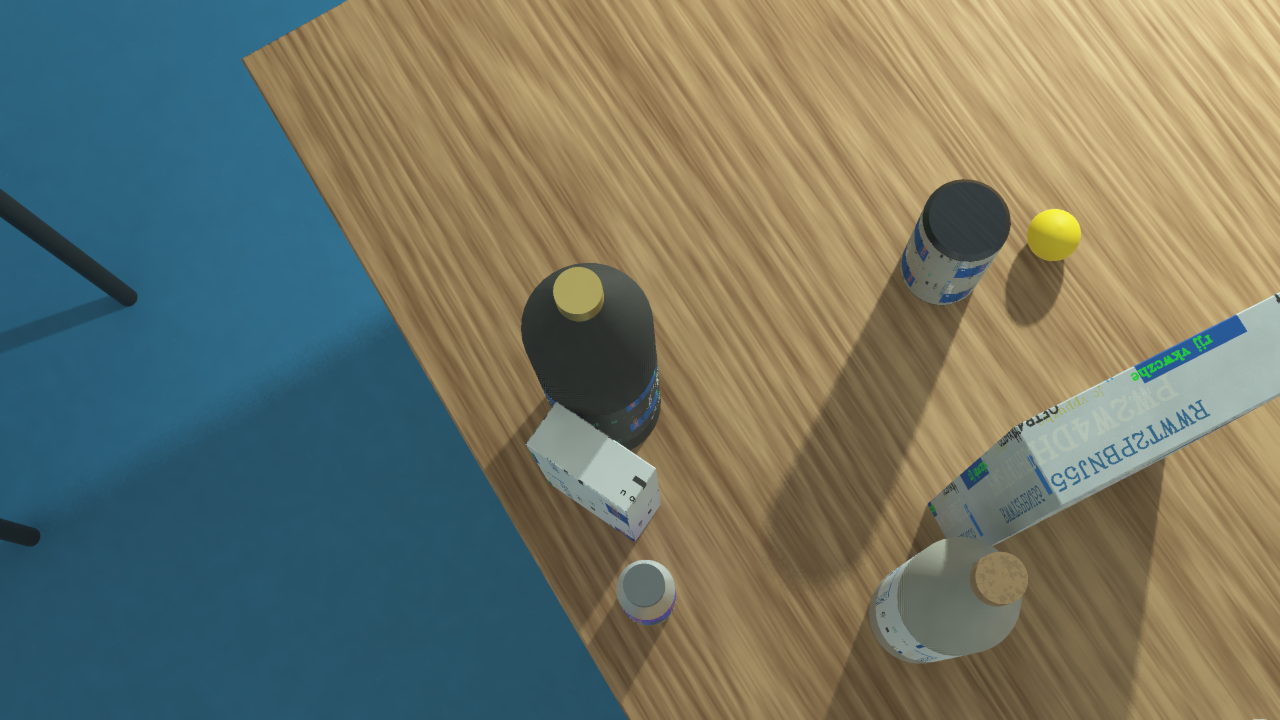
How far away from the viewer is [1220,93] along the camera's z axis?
3.869ft

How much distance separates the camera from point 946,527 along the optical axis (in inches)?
42.30

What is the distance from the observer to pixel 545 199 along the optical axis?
1177 mm

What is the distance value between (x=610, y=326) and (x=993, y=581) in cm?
27.7

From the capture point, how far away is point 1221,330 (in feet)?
2.663

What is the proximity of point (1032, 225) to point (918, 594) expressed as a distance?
0.383 m

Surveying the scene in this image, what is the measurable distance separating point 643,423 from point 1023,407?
31.5 cm

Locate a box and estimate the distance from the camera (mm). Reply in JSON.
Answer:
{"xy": [1116, 428], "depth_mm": 799}

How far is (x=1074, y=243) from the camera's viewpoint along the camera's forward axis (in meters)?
1.115

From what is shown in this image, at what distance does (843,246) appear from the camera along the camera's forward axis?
115.7 cm

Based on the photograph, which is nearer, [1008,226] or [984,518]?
[984,518]

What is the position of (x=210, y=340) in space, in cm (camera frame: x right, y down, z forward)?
(-64.7, -2.9, 206.3)

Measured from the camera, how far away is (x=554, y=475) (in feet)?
3.361

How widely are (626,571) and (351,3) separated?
584mm

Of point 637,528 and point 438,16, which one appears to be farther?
point 438,16

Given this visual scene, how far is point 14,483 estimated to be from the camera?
6.621ft

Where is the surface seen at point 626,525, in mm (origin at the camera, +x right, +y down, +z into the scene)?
(-10, 123, 1016)

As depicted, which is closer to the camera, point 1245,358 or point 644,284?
point 1245,358
